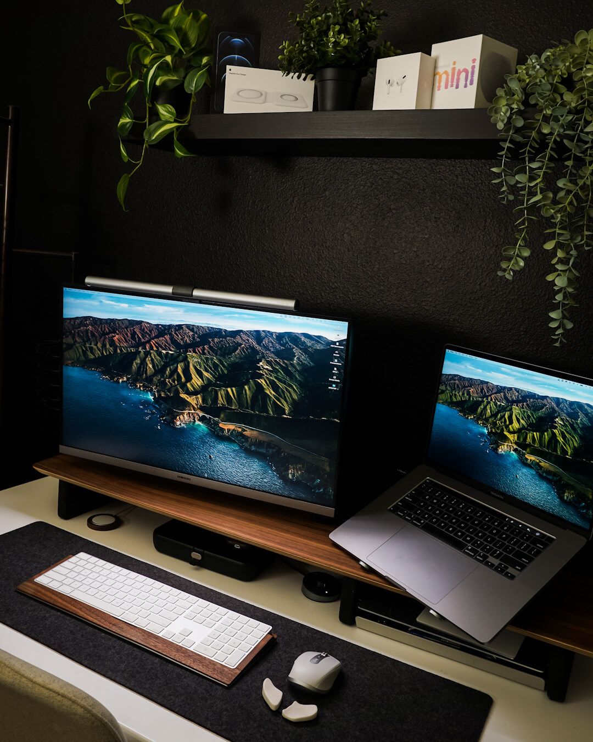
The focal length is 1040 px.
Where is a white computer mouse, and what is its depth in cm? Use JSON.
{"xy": [315, 671], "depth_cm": 163.3}
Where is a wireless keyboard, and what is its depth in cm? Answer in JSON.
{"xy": [154, 614], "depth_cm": 178.8}
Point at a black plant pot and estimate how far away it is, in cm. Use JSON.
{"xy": [336, 88], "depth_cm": 185.6}
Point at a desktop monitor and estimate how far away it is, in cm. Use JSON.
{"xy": [207, 393], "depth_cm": 200.5}
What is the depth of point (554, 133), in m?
1.62
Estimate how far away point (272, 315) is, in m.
1.93
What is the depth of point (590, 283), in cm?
183.6
